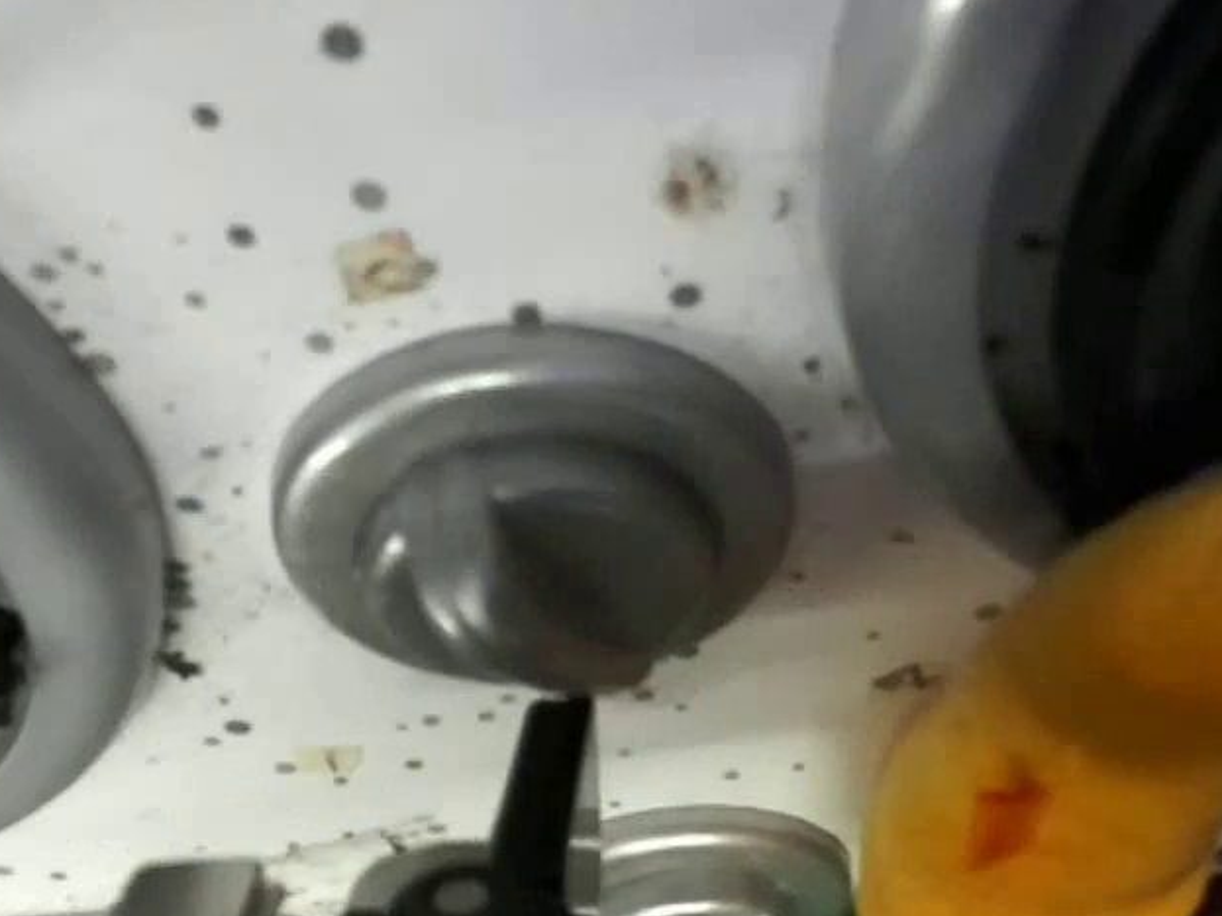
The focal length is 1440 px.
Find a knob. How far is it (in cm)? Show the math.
Pixel: (534, 471)
Endpoints: (278, 465), (786, 541)
Span in the image = √((786 - 278)² + (541 - 465)²) = 514 px
Actual span ≈ 5.1 cm
Depth = focal length × actual span / span in the image = 1440 × 5.1 / 514 = 14.3 cm
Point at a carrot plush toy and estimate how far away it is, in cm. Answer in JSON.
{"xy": [1066, 771], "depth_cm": 13.6}
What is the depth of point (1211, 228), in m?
0.117
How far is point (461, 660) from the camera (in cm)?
14.9
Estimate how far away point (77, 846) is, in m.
0.196
